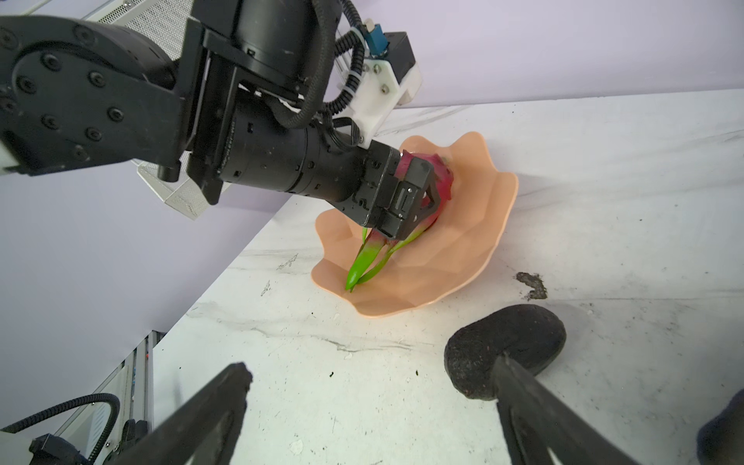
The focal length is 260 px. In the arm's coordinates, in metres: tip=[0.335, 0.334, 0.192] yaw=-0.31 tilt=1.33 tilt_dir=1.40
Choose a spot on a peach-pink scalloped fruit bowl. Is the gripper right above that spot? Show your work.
Peach-pink scalloped fruit bowl: at (443, 260)
Where the gripper would land: (474, 459)
Error right in the picture ≈ 0.015 m, after correcting for the viewing angle (in raw pixels, the point is left of the landing spot)
Error up in the picture ≈ 0.166 m
Picture right, in the arm's axes = (cos(yaw), sin(yaw)) = (cos(-0.31), sin(-0.31)) = (0.952, -0.305)
Picture up, in the arm's axes = (-sin(yaw), cos(yaw)) = (0.305, 0.952)
Move = error right × picture right + error up × picture up = 0.015 × (0.952, -0.305) + 0.166 × (0.305, 0.952) = (0.065, 0.153) m
Target = tip + move = (0.335, 0.334) + (0.065, 0.153) = (0.400, 0.487) m
Distance to move = √(0.065² + 0.153²) = 0.166 m
Lined up (within 0.02 m)? 0.166 ≥ 0.02, so no
